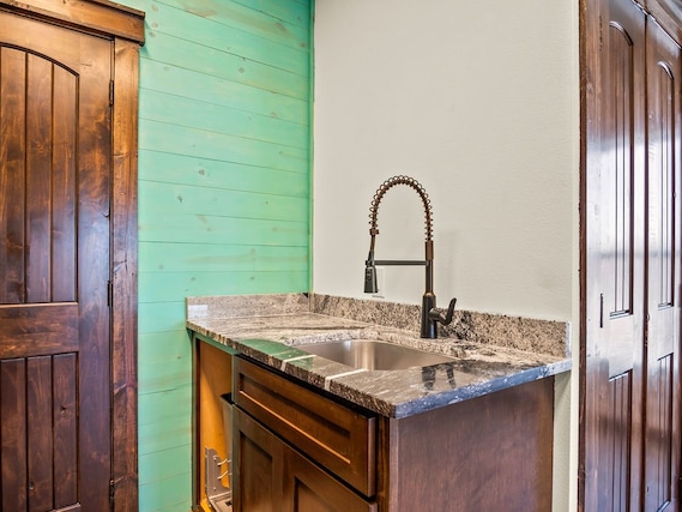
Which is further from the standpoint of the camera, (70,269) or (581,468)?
(70,269)

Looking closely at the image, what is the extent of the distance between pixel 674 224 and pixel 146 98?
2219 mm

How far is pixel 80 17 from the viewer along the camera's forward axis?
1.66 metres

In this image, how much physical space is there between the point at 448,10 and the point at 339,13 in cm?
73

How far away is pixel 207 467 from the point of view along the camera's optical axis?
1.82 m

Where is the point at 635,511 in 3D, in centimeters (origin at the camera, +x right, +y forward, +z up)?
(102, 146, -88)

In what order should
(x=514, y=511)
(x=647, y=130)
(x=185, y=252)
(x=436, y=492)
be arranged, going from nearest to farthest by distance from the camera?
(x=436, y=492) → (x=514, y=511) → (x=647, y=130) → (x=185, y=252)

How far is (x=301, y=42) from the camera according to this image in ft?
7.29

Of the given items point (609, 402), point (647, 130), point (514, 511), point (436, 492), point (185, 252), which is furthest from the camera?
point (185, 252)

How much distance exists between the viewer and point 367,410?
2.97 ft

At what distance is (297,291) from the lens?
2.21 m

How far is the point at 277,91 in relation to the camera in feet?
7.02

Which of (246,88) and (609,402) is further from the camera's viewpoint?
(246,88)

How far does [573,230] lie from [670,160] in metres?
0.91

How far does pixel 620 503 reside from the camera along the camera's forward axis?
1.38 meters

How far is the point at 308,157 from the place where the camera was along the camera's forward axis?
2250 millimetres

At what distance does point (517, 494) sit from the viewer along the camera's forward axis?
3.66 ft

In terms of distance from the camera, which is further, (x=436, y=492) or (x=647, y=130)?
(x=647, y=130)

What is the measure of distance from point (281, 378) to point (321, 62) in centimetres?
165

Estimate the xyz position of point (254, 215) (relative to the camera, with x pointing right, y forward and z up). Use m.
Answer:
(-0.41, 2.08, 0.20)

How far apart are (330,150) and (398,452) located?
156 cm

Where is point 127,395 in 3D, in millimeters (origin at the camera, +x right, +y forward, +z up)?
(-855, 1746, -558)

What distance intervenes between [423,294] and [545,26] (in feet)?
2.97
